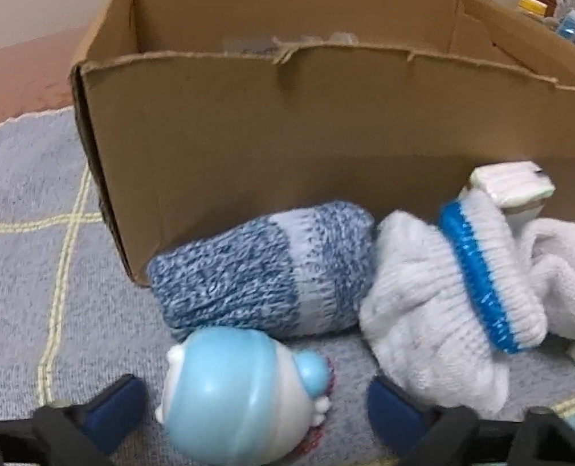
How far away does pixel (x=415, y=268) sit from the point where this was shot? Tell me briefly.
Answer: Pixel (x=415, y=268) is at a depth of 13.8 centimeters.
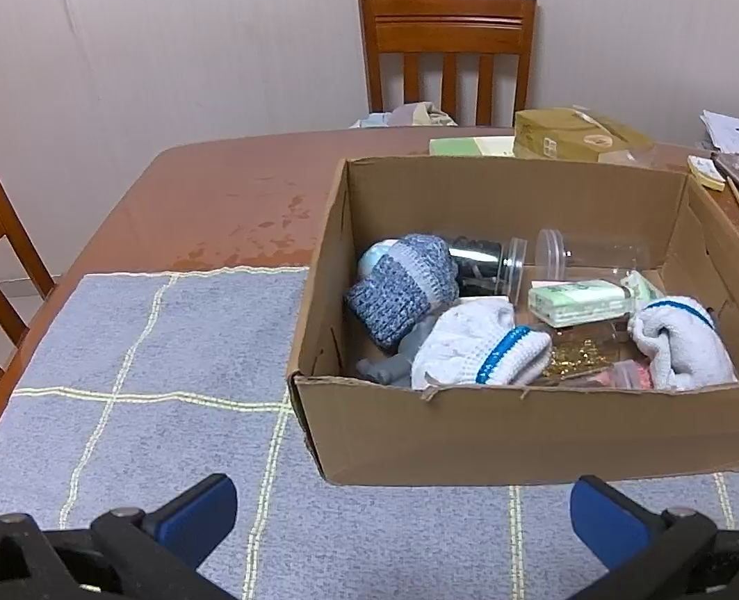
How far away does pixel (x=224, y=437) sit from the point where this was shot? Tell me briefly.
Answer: Pixel (x=224, y=437) is at a depth of 33.2 centimeters.
